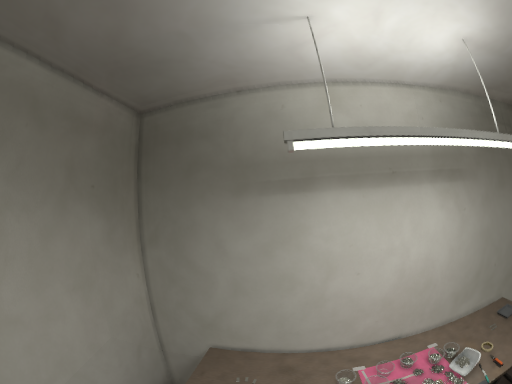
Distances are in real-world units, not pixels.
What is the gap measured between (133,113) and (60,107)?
0.69 metres

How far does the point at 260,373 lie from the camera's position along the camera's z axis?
99.5cm

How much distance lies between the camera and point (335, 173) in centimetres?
122.5

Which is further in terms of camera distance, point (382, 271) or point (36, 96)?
point (382, 271)

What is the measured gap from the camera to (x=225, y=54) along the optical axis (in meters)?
0.95

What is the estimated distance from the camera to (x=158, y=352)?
133.5cm

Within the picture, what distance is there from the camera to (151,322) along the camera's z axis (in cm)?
137.1

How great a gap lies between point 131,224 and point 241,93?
3.998ft

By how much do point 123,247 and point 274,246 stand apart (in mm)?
1033

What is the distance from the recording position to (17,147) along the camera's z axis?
0.52 meters

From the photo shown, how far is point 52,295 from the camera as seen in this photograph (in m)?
0.63

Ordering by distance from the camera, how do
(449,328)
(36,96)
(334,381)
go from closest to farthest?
(36,96) < (334,381) < (449,328)

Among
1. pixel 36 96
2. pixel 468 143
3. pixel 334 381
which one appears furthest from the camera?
pixel 334 381

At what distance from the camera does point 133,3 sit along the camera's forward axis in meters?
0.50

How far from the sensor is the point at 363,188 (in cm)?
118.9

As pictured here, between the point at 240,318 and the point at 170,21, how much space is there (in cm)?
172.7

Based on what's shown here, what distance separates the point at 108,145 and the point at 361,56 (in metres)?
1.66

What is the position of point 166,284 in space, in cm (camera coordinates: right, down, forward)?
(-66.4, 68.7, 139.2)

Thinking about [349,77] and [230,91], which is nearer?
[349,77]

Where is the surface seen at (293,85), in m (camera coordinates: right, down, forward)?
(0.250, -0.711, 1.294)

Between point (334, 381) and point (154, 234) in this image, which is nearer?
point (334, 381)

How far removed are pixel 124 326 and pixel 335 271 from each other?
147.3 cm

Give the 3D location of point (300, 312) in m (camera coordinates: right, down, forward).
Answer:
(0.289, 0.781, 1.217)
